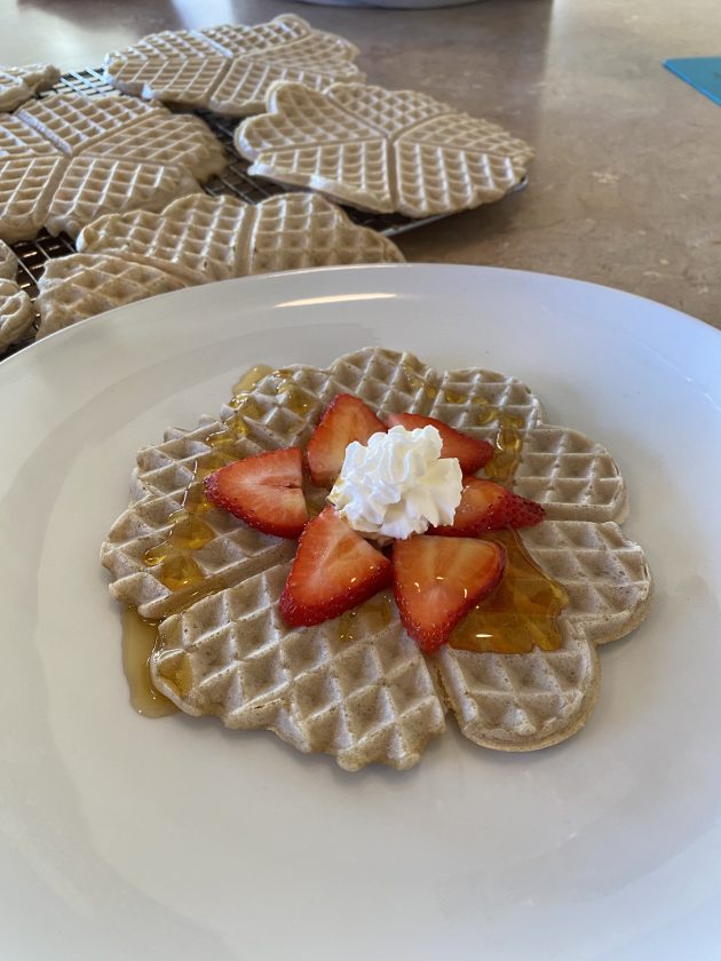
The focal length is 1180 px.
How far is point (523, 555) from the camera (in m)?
0.39
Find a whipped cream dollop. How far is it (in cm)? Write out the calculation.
Location: (397, 484)
Endpoints: (329, 499), (460, 469)
Apparent size = √((460 - 329)² + (499 - 469)²) = 134 px
Real size ≈ 4.4 cm
Depth = focal length × real size / apparent size = 1180 × 4.4 / 134 = 38.7 cm
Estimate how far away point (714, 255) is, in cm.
61.9
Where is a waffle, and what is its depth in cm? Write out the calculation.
Location: (371, 645)
Endpoints: (110, 586), (646, 577)
Apparent size = √((646 - 110)² + (586 - 577)²) = 536 px
Real size ≈ 17.4 cm
Depth = focal length × real size / apparent size = 1180 × 17.4 / 536 = 38.3 cm
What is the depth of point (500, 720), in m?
0.36
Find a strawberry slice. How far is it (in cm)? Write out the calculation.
Location: (331, 571)
Endpoints: (288, 625), (359, 534)
Apparent size = √((359 - 288)² + (625 - 534)²) = 115 px
Real size ≈ 3.7 cm
Depth = focal length × real size / apparent size = 1180 × 3.7 / 115 = 38.0 cm
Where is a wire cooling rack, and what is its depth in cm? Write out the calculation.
Location: (215, 188)
Endpoints: (13, 246), (438, 219)
Apparent size = √((438 - 13)² + (246 - 219)²) = 426 px
Real size ≈ 23.9 cm
Depth = focal length × real size / apparent size = 1180 × 23.9 / 426 = 66.2 cm
